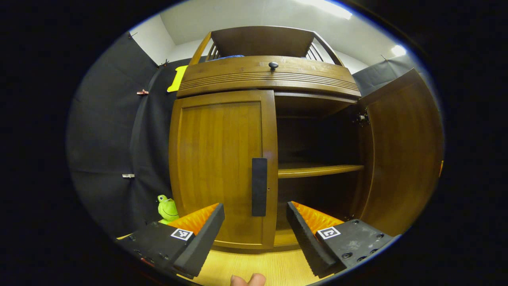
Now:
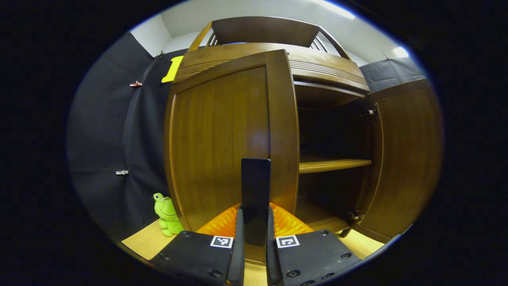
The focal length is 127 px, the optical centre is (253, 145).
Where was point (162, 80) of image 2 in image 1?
[168, 89]
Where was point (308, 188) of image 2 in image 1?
[304, 193]
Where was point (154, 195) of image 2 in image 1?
[159, 197]
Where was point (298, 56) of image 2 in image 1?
[288, 67]
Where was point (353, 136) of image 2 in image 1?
[347, 142]
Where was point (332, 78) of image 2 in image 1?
[322, 87]
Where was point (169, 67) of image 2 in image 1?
[174, 76]
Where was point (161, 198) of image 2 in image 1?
[165, 199]
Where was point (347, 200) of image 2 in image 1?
[343, 205]
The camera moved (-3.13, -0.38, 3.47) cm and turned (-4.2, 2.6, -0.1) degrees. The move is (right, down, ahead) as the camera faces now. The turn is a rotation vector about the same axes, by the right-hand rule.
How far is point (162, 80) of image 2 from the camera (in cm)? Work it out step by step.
In image 1: (168, 89)
Lens distortion: too large to triangulate
Estimated depth ≈ 64.9 cm
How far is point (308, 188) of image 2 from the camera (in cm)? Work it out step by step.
In image 1: (304, 193)
Lens distortion: too large to triangulate
Estimated depth ≈ 63.4 cm
